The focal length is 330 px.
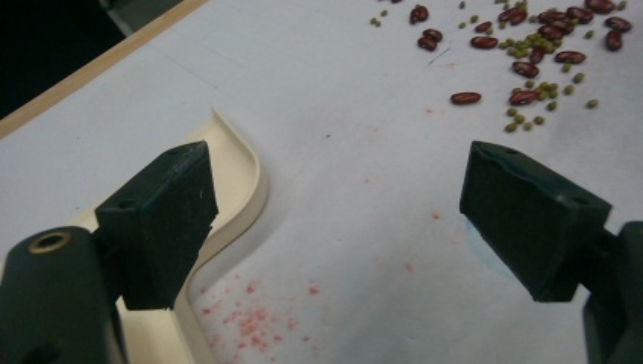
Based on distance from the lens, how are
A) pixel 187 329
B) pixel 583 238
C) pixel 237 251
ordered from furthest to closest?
pixel 237 251 > pixel 187 329 > pixel 583 238

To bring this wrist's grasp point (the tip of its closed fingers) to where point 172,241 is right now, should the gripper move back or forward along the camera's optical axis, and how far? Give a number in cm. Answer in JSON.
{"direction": "back", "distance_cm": 2.9}

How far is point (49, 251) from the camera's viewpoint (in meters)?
0.06

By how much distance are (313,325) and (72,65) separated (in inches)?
68.01

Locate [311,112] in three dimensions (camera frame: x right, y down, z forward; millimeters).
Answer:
(-7, -48, 226)

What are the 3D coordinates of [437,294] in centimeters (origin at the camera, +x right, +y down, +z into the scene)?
(5.0, 4.9, 14.1)

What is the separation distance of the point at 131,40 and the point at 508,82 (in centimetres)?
43.6

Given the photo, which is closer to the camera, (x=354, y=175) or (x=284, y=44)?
(x=354, y=175)

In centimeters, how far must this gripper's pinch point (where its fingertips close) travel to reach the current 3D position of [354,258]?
6.8

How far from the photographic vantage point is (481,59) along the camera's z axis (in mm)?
213

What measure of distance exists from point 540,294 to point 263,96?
219 millimetres

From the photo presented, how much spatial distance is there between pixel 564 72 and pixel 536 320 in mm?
146

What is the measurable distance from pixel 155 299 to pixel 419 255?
0.12 metres

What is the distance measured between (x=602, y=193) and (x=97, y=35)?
5.717ft

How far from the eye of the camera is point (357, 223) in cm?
17.0

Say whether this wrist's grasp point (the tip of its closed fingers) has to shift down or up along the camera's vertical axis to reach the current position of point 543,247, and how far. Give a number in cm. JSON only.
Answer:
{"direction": "down", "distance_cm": 2.0}

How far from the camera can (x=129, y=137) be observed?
265mm

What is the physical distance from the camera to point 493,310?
0.13m

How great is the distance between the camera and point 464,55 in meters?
0.22

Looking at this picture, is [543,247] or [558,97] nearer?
[543,247]

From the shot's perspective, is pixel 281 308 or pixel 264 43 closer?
pixel 281 308

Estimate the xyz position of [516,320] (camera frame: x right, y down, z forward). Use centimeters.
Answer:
(7.7, 5.5, 12.9)

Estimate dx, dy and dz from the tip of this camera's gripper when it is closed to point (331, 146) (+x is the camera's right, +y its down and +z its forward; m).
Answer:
(0.001, -0.018, 0.097)

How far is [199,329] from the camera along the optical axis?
15.7cm

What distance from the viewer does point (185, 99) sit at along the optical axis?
275 mm

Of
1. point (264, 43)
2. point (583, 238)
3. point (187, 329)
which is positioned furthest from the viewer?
point (264, 43)

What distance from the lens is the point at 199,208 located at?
9.4 cm
